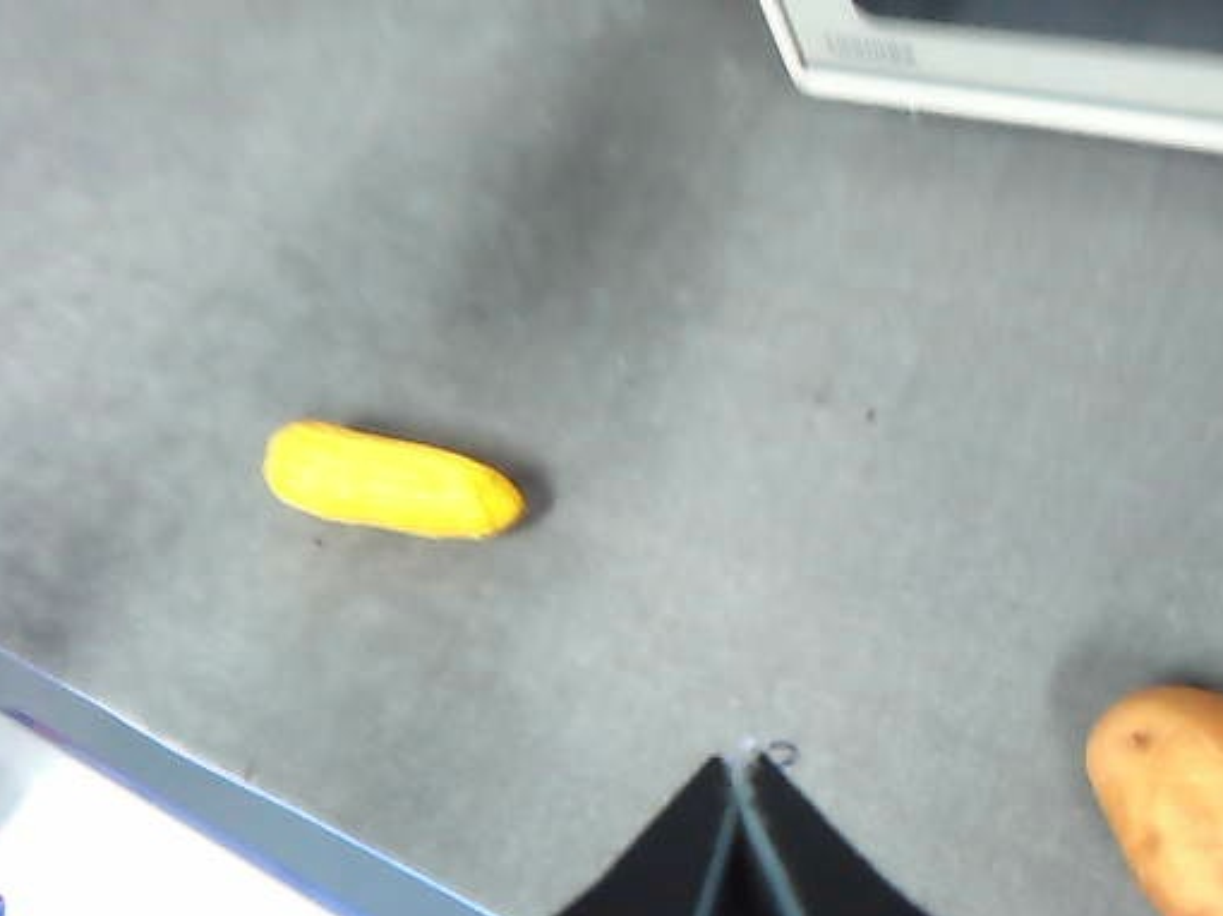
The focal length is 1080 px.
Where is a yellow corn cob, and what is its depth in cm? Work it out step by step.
Pixel: (336, 473)
Endpoints: (384, 529), (403, 442)
Size in pixels = √((403 − 384)² + (529 − 442)²) = 89 px
True size ≈ 4.0 cm
Distance = focal length × true size / size in pixels = 1080 × 4.0 / 89 = 48.5 cm
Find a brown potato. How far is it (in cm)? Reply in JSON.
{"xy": [1207, 797], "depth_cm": 33.1}
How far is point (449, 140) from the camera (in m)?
0.58
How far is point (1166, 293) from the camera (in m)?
0.43
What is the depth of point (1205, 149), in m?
0.45
